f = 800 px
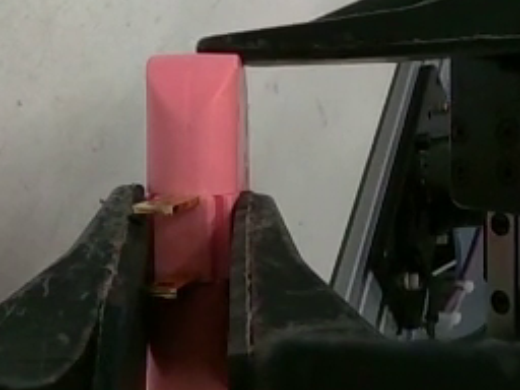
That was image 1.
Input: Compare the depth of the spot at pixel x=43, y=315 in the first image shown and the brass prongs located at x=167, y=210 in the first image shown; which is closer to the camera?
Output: The spot at pixel x=43, y=315 in the first image shown
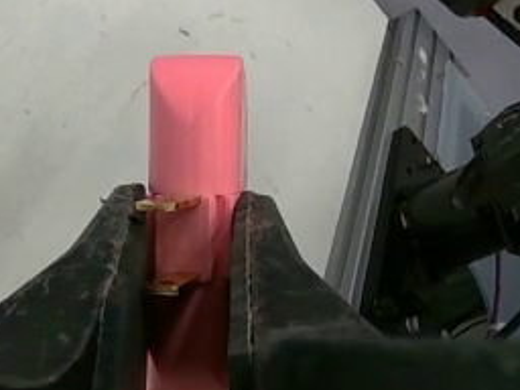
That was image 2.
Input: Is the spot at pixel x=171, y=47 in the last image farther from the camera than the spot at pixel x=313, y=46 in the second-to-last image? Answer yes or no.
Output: Yes
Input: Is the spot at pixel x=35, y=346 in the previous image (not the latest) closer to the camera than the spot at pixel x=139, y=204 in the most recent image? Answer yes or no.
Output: Yes
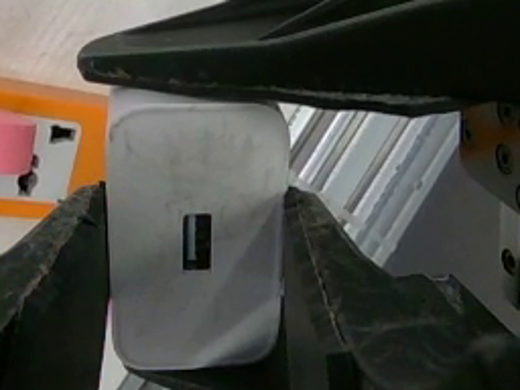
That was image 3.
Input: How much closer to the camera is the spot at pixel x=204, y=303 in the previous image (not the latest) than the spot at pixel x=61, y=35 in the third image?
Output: 20.0 cm
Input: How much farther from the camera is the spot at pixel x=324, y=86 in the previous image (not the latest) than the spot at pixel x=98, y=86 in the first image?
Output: 30.6 cm
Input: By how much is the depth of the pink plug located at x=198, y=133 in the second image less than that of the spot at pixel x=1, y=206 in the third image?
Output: 17.2 cm
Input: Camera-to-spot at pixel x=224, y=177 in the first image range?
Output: 13.7 cm
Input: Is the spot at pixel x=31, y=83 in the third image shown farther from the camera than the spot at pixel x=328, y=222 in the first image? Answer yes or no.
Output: No
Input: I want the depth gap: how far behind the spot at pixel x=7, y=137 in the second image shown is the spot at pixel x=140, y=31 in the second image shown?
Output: 10.1 cm
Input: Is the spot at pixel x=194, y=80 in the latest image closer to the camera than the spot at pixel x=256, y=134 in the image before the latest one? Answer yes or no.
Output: Yes
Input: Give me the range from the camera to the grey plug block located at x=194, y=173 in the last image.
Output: 13.8 cm
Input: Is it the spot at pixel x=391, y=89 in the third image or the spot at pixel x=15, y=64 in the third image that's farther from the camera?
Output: The spot at pixel x=15, y=64 in the third image
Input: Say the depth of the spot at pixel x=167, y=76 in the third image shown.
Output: 13.3 cm
